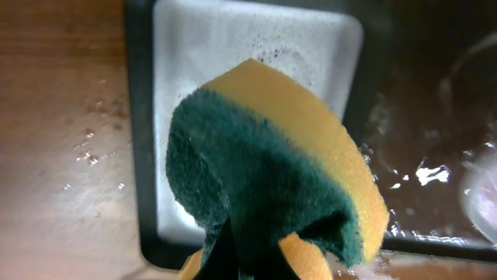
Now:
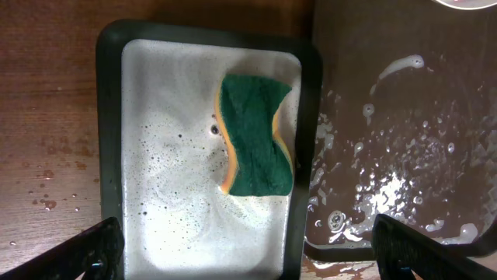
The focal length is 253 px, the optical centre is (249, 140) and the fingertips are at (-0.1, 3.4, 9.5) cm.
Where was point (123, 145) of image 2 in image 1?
[156, 111]
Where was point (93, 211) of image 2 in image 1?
[129, 171]
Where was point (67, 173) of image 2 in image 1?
[106, 132]
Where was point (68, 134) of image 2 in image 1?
[104, 95]
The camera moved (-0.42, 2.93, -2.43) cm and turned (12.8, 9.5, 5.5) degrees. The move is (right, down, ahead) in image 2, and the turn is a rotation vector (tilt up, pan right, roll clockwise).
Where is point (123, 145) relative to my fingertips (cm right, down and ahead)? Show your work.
Same point in image 1: (156, 111)
Lens distortion: small
With the camera's turn undone = (156, 111) rotated by (-12.8, -9.5, -5.5) degrees = (104, 180)
Parallax in y = 180 - 145 = 35 px
Pixels from centre = 180 - 140 = 40 px
Depth = (focal length * move down - pixels from centre * move ahead) / parallax = (253 * 2.93 - 40 * (-2.43)) / 35 = (741.29 - (-97.2)) / 35 = 838.49 / 35 = 24.0 cm
Right of the camera = (x - centre x) * depth / focal length = (123 - 249) * 24.0 / 253 = -12.0 cm
Down from the camera = (y - centre y) * depth / focal length = (145 - 140) * 24.0 / 253 = 0.5 cm
From the fingertips = (right, down, depth) - fingertips = (-12.0, 0.5, 24.0) - (-0.1, 3.4, 9.5) = (-11.9, -2.9, 14.5) cm
Is that point where the fingertips would close? no
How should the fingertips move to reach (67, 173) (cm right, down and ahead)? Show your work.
Same point in image 1: (106, 132)
Lens distortion: small
With the camera's turn undone = (106, 132) rotated by (-12.8, -9.5, -5.5) degrees = (42, 210)
Parallax in y = 210 - 173 = 37 px
Pixels from centre = 210 - 140 = 70 px
Depth = (focal length * move down - pixels from centre * move ahead) / parallax = (253 * 2.93 - 70 * (-2.43)) / 37 = (741.29 - (-170.1)) / 37 = 911.39 / 37 = 24.6 cm
Right of the camera ≈ -17.9 cm
Down from the camera ≈ 3.2 cm
From the fingertips = (right, down, depth) - fingertips = (-17.9, 3.2, 24.6) - (-0.1, 3.4, 9.5) = (-17.8, -0.2, 15.1) cm
Is that point where the fingertips would close? no
